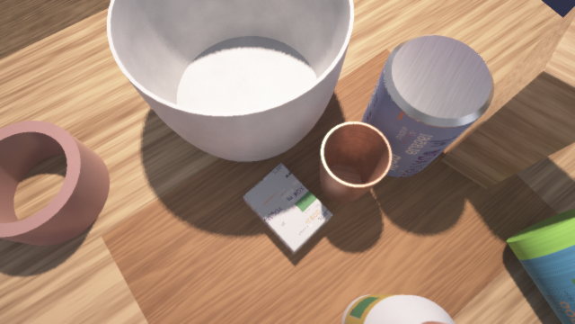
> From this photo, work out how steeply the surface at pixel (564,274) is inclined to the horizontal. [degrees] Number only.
57
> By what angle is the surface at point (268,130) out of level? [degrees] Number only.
88
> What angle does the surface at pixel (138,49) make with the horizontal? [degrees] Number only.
87
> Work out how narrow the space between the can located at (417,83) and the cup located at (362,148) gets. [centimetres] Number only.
0.4
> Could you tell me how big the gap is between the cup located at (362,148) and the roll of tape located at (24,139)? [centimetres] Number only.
19.0
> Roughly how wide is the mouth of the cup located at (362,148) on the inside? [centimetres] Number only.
4.8
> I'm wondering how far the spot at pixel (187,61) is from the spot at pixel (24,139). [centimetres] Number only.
16.1
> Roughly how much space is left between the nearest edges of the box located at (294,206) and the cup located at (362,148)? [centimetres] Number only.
1.0
